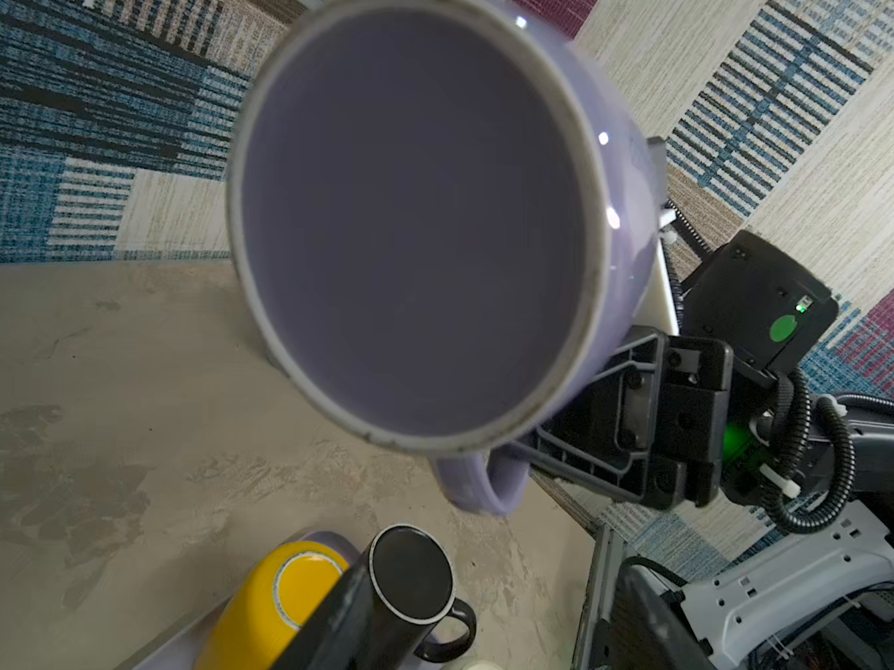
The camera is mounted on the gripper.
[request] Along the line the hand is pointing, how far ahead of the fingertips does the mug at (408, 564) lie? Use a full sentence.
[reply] The approach-axis offset between the TCP and the mug at (408, 564) is 185 millimeters.
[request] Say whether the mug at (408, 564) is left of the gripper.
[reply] yes
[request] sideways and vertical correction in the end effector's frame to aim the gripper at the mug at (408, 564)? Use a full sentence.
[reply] In the gripper frame, pointing the fingers straight at the mug at (408, 564) calls for a shift of 68 millimeters left and 228 millimeters down.
